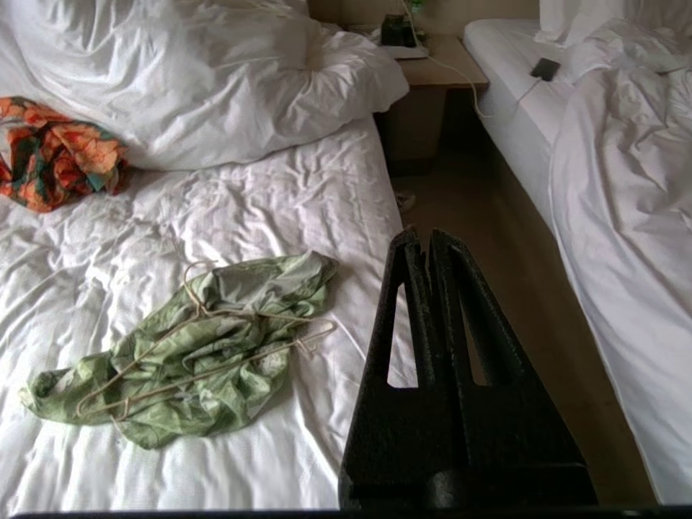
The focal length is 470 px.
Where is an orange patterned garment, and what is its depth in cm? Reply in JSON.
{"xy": [37, 152], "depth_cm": 98.5}
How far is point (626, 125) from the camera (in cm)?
127.6
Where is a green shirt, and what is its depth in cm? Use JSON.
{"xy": [217, 375], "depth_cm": 73.9}
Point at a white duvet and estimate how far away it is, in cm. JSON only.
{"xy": [181, 72], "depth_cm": 103.7}
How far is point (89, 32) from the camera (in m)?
1.007
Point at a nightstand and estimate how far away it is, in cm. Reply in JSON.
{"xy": [441, 73], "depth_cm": 178.5}
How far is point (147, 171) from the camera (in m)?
1.122
